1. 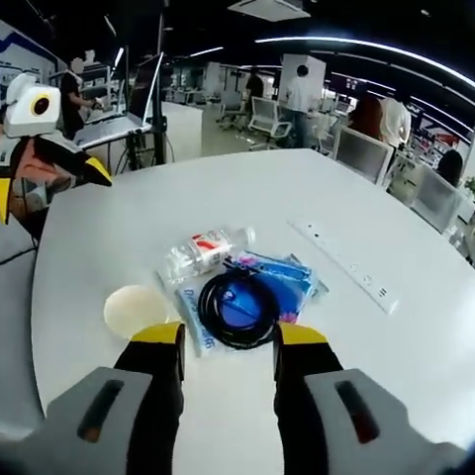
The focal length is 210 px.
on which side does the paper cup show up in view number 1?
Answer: left
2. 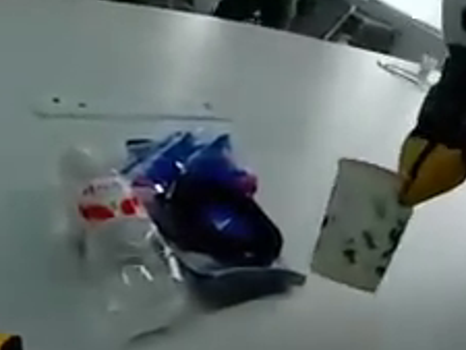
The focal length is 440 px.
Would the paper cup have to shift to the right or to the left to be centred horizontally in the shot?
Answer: left
